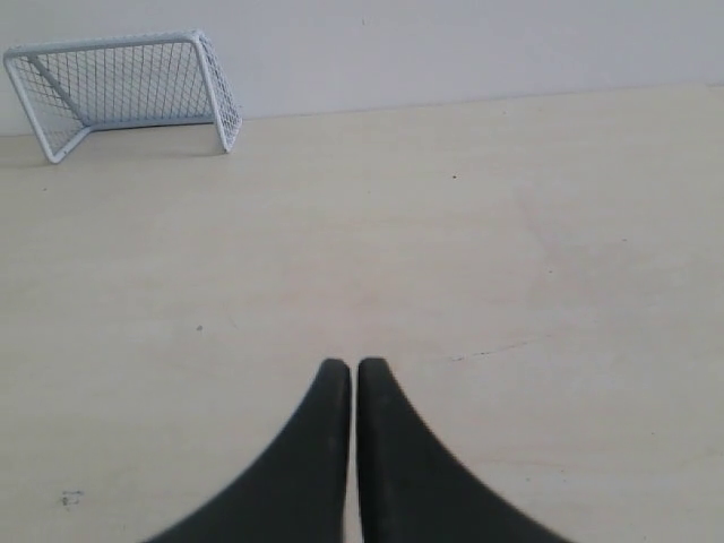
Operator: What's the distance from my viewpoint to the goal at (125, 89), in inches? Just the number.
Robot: 25.2
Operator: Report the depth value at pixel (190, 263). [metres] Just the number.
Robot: 0.449
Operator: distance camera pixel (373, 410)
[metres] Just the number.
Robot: 0.093
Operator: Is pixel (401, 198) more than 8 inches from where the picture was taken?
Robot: Yes.
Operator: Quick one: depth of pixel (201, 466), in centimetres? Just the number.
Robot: 30.2
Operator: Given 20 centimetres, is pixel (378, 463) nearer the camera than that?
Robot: Yes.
